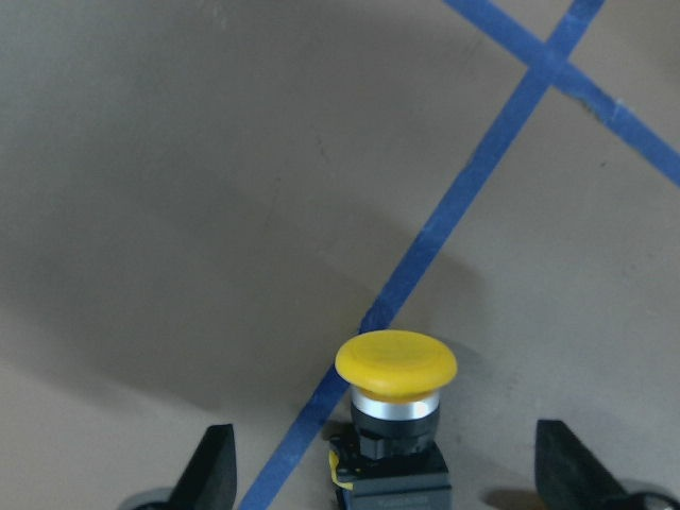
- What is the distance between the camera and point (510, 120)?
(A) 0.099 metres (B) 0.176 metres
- (B)
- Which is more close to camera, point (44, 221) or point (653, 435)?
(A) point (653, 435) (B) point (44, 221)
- (B)
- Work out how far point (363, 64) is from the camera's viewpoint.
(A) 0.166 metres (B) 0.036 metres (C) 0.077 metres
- (A)
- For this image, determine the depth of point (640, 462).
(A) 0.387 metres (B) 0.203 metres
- (B)
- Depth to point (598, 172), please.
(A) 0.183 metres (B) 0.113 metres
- (A)
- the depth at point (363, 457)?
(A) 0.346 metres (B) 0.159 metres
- (B)
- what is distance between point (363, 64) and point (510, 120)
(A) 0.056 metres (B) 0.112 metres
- (A)
